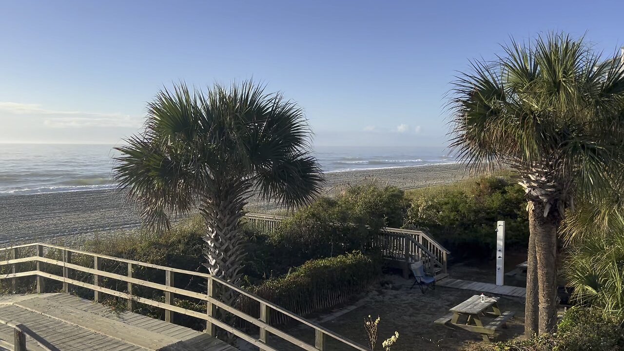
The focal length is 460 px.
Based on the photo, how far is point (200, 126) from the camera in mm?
7715

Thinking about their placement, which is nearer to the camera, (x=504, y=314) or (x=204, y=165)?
(x=204, y=165)

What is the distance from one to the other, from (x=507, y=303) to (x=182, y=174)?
26.3ft

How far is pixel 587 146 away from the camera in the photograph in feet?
20.4

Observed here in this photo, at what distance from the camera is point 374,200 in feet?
50.4

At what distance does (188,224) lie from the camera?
45.1 ft

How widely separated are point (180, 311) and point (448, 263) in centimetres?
1002

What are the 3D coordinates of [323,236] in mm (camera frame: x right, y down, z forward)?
(327, 1747, 13234)

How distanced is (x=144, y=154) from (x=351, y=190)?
10108 millimetres

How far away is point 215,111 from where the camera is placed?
779 centimetres

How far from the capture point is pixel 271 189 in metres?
8.30

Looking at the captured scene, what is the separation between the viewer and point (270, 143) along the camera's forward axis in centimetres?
801

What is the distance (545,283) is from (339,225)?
6.91 metres

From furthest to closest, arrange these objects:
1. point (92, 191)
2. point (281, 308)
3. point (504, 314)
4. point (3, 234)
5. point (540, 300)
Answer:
point (92, 191)
point (3, 234)
point (504, 314)
point (540, 300)
point (281, 308)

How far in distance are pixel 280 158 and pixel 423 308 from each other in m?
5.17

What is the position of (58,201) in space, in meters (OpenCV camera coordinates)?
(-15.32, 1.55, 27.98)

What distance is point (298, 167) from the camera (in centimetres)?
819

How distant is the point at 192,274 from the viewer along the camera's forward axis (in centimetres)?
705

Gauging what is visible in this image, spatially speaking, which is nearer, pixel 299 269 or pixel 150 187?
pixel 150 187

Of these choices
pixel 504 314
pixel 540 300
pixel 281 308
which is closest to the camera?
pixel 281 308

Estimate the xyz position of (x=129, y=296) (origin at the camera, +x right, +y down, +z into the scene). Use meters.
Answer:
(-3.16, 2.09, 8.03)

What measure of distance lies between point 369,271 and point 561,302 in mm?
4364

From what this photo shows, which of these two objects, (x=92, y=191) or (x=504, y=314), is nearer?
(x=504, y=314)
